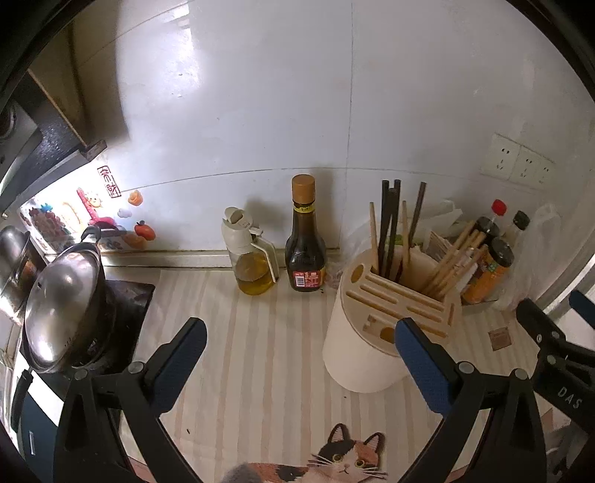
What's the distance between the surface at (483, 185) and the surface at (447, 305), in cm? 29.2 cm
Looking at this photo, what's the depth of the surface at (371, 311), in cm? 20.7 cm
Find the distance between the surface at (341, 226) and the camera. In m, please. 0.420 m
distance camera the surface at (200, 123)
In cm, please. 26.9 cm
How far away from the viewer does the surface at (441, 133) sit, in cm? 26.3 cm
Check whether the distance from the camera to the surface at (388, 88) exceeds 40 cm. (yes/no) No
